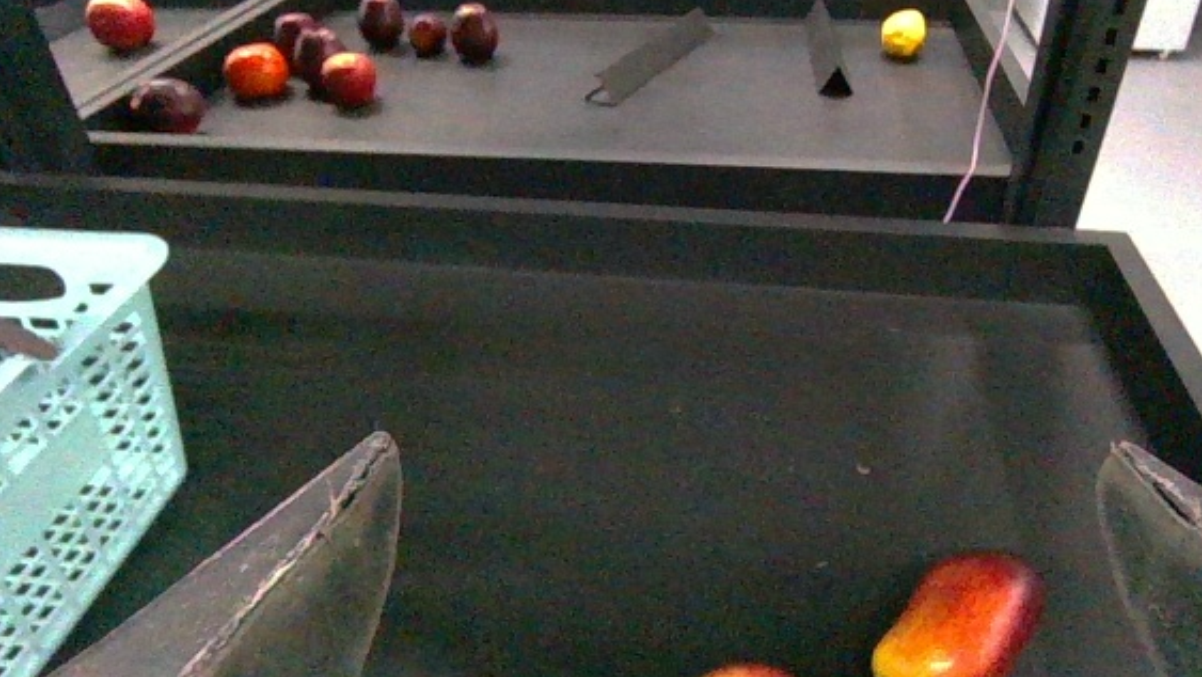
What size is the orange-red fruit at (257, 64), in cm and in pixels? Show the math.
Real size ≈ 8.0 cm
Edges: (257, 43), (257, 99)
Size in pixels = 99 - 43 = 56 px
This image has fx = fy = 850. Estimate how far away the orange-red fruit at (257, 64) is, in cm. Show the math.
Distance = focal length × real size / size in pixels = 850 × 8.0 / 56 = 121.4 cm
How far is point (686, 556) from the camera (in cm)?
56.5
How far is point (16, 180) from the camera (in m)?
0.876
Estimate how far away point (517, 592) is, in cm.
54.3
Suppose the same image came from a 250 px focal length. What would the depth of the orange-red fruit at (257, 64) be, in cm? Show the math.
Distance = focal length × real size / size in pixels = 250 × 8.0 / 56 = 35.7 cm
